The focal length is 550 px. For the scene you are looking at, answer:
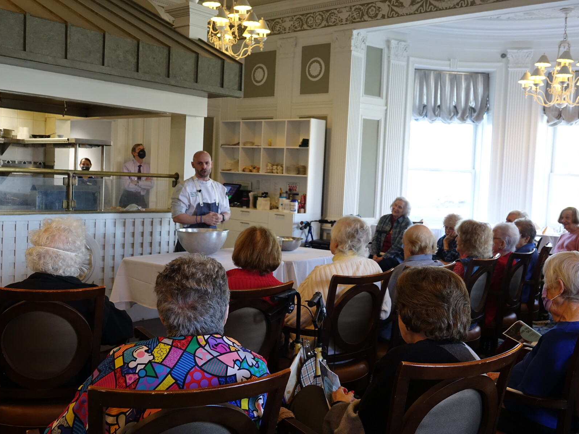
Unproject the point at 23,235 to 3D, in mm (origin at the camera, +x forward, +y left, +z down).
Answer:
(4129, 1996, 143)

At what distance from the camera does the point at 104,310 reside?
2.17m

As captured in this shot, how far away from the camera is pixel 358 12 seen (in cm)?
748

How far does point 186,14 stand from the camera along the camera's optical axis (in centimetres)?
491

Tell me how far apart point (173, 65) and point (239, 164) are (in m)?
4.13

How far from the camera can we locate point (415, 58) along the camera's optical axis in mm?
8305

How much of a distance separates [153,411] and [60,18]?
3.38 metres

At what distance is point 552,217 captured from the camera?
8.36 meters

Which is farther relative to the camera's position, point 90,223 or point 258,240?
point 90,223

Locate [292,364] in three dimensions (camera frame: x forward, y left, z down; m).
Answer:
(1.83, -0.01, 0.49)

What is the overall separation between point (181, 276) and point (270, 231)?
122 cm

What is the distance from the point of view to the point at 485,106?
8.54 meters

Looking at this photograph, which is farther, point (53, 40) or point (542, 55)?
point (542, 55)

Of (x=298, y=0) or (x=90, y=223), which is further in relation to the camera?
(x=298, y=0)

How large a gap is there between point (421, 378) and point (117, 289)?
2.72 m

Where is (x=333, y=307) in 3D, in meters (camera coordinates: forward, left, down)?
(2.60, -0.21, 0.43)

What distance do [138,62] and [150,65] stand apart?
11 centimetres

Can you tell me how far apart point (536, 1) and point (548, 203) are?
3441 mm

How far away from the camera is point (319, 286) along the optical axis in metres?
2.80

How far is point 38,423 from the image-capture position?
2.05 m

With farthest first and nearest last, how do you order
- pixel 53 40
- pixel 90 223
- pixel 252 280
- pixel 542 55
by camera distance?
pixel 542 55 > pixel 90 223 > pixel 53 40 > pixel 252 280

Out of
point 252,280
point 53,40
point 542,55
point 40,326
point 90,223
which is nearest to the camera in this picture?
point 40,326

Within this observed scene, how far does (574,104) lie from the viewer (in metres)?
7.00
